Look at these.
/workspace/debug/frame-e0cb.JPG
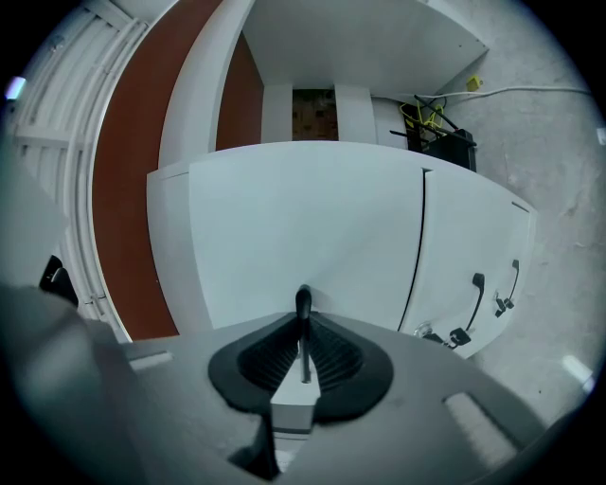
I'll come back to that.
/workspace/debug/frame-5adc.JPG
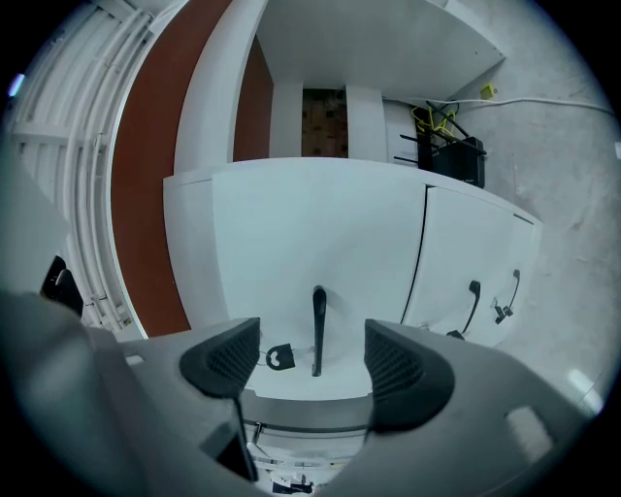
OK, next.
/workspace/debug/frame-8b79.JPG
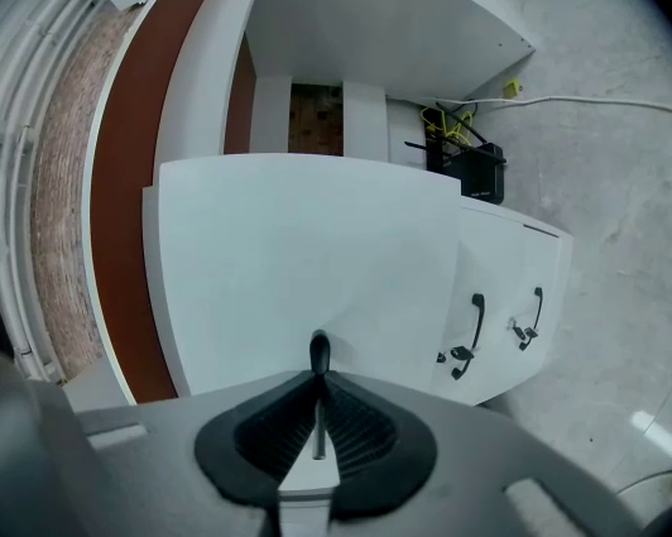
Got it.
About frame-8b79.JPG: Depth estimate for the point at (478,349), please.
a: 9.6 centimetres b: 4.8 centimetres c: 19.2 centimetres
c
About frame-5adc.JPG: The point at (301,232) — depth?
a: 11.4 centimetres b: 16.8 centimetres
a
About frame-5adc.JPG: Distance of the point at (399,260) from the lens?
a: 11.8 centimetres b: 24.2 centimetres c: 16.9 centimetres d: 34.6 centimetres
a
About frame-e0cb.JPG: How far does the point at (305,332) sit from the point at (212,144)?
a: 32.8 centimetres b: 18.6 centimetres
b
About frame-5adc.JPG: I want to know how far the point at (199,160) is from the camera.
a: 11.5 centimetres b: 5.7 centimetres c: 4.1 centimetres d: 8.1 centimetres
a
